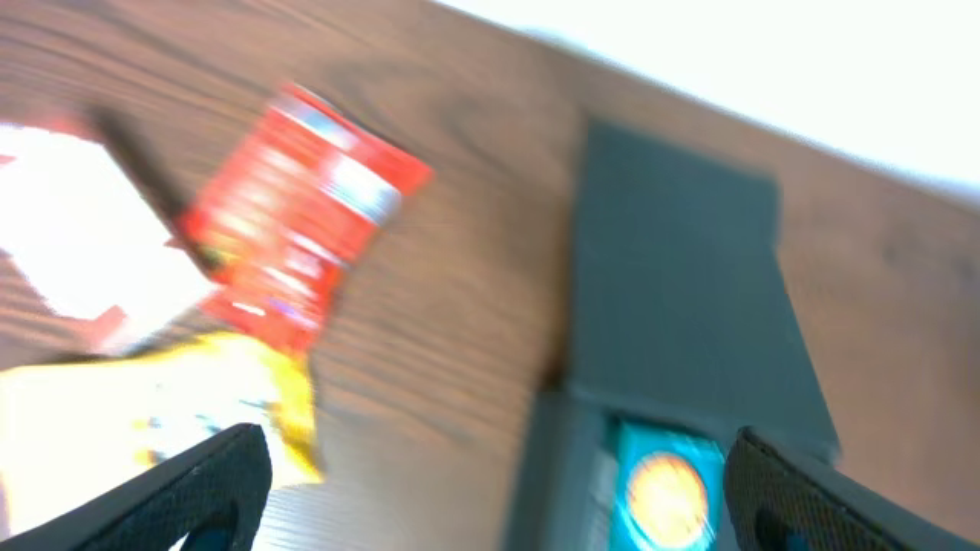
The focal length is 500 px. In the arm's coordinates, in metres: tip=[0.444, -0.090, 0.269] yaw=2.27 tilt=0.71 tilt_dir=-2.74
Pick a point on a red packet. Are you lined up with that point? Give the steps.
Red packet: pixel (311, 184)
Spot straight below the gripper: (400, 402)
Offset right in the picture ≈ -0.069 m
Offset up in the picture ≈ 0.147 m
Picture right, in the arm's axes = (cos(yaw), sin(yaw)) = (cos(2.27), sin(2.27)) = (-0.644, 0.765)
Picture up, in the arm's axes = (-sin(yaw), cos(yaw)) = (-0.765, -0.644)
Move = offset right × picture right + offset up × picture up = -0.069 × (-0.644, 0.765) + 0.147 × (-0.765, -0.644) = (-0.068, -0.147) m
Goal = tip + move = (0.444, -0.090) + (-0.068, -0.147) = (0.376, -0.237) m
Length of the move = √((-0.068)² + (-0.147)²) = 0.162 m
Lined up (within 0.02 m)? 0.162 ≥ 0.02, so no
